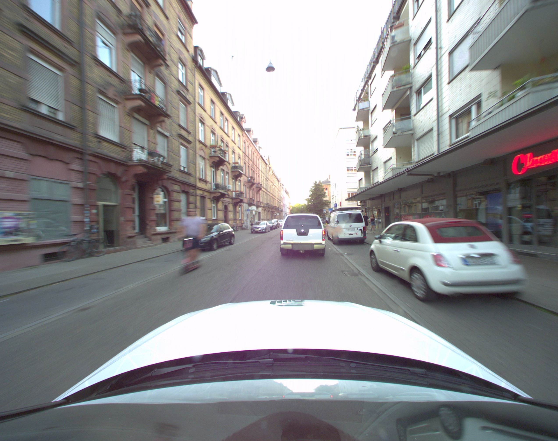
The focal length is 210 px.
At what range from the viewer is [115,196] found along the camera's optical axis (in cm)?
1154

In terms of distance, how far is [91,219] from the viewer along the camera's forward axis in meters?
9.46

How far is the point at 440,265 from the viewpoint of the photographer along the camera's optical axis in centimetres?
359

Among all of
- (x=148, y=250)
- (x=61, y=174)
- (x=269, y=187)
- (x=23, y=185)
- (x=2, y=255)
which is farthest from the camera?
(x=269, y=187)

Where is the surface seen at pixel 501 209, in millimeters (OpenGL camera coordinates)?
(7858, 396, -7292)

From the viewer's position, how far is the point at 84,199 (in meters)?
9.31

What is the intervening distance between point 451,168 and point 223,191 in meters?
18.7

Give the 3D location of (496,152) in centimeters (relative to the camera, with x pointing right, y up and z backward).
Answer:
(741, 230, -704)

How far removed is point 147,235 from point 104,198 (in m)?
2.84

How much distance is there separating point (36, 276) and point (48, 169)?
4.36 meters

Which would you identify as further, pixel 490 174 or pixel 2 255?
pixel 490 174

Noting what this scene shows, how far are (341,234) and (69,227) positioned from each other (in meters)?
12.5

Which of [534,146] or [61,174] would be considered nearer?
[534,146]

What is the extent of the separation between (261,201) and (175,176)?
27.9 metres

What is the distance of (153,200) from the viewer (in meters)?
13.2

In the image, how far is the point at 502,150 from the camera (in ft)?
22.3

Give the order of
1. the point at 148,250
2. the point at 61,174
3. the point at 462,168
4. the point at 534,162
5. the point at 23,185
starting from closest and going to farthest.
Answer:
the point at 534,162
the point at 23,185
the point at 61,174
the point at 462,168
the point at 148,250

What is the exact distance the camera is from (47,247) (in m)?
7.96

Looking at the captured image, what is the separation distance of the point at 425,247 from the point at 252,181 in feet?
109

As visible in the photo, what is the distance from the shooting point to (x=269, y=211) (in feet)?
186

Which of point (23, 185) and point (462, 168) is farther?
point (462, 168)

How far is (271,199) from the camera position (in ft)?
204

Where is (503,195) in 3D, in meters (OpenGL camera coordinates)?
(7.94, 0.88, -7.30)
